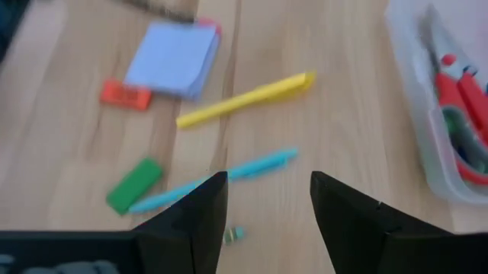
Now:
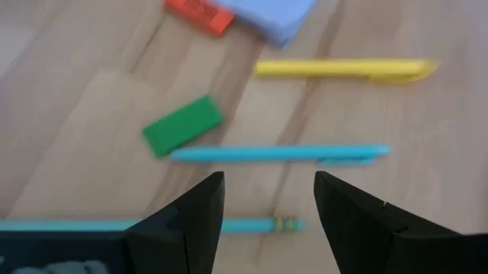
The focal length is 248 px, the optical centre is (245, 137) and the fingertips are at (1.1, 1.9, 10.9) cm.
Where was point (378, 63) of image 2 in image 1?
[270, 87]
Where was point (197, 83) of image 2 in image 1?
[137, 150]
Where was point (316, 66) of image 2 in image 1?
[223, 106]
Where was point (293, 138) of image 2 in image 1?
[220, 168]
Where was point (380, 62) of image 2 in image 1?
[271, 85]
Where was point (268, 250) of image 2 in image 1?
[223, 258]
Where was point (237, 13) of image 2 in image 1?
[152, 90]
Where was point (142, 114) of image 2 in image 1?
[102, 187]
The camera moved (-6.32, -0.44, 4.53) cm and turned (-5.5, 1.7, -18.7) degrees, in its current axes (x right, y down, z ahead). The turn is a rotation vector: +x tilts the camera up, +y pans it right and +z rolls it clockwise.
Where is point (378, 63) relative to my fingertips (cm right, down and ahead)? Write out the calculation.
In image 1: (270, 87)
Lens distortion: small
With the camera's turn undone = (270, 87) rotated by (5.5, -1.7, 18.7) degrees = (282, 72)
Disparity in x = 282 − 378 = -96 px
Pixels from centre = 282 − 245 = 37 px
Depth = (focal length × move right − pixels from centre × move ahead) ÷ disparity = (248 × (-6.32) − 37 × 4.53) ÷ (-96) = (-1567.36 − 167.61) ÷ (-96) = -1734.97 ÷ (-96) = 18.1 cm
Right of the camera = (x − centre x) × depth ÷ focal length = (378 − 245) × 18.1 ÷ 248 = 9.7 cm
Down from the camera = (y − centre y) × depth ÷ focal length = (63 − 137) × 18.1 ÷ 248 = -5.4 cm
Offset = (right, down, depth) − fingertips = (9.7, -5.4, 18.1) − (1.1, 1.9, 10.9) = (8.6, -7.3, 7.2) cm
Is that point where the fingertips would close? no
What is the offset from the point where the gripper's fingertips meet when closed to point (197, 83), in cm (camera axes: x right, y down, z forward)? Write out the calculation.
In image 1: (137, 150)
Lens distortion: small
With the camera's turn undone = (137, 150) rotated by (5.5, -1.7, 18.7) degrees = (133, 89)
Disparity in x = 133 − 197 = -64 px
Pixels from centre = 133 − 245 = -112 px
Depth = (focal length × move right − pixels from centre × move ahead) ÷ disparity = (248 × (-6.32) − (-112) × 4.53) ÷ (-64) = (-1567.36 − (-507.36)) ÷ (-64) = -1060 ÷ (-64) = 16.6 cm
Right of the camera = (x − centre x) × depth ÷ focal length = (197 − 245) × 16.6 ÷ 248 = -3.2 cm
Down from the camera = (y − centre y) × depth ÷ focal length = (83 − 137) × 16.6 ÷ 248 = -3.6 cm
Offset = (right, down, depth) − fingertips = (-3.2, -3.6, 16.6) − (1.1, 1.9, 10.9) = (-4.3, -5.5, 5.7) cm
Is that point where the fingertips would close? no
